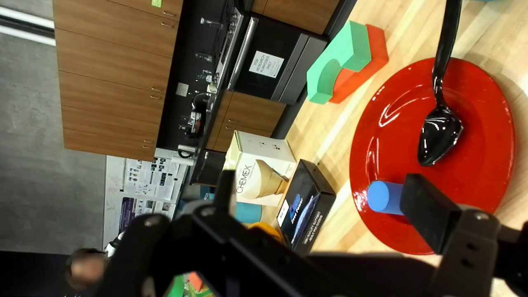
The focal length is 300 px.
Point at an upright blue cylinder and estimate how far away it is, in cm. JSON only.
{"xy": [383, 197], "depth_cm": 37.5}
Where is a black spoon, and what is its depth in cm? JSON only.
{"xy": [440, 133], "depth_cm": 37.0}
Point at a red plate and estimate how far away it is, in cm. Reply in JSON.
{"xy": [484, 144], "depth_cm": 33.6}
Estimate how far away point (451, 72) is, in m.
0.379
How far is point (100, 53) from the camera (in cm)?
287.3
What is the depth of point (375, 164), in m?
0.492
